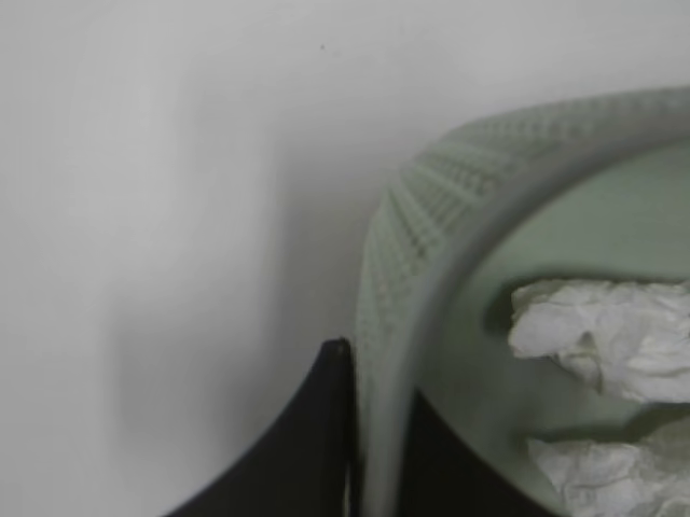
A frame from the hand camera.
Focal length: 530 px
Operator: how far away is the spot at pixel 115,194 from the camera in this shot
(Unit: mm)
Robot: 156mm
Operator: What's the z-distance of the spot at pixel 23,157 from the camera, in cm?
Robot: 15.3cm
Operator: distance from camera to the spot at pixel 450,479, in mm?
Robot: 69mm
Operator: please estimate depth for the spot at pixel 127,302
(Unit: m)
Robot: 0.161m
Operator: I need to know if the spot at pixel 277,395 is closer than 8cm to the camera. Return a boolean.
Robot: false
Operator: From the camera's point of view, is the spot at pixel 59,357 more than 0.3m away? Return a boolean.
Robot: false
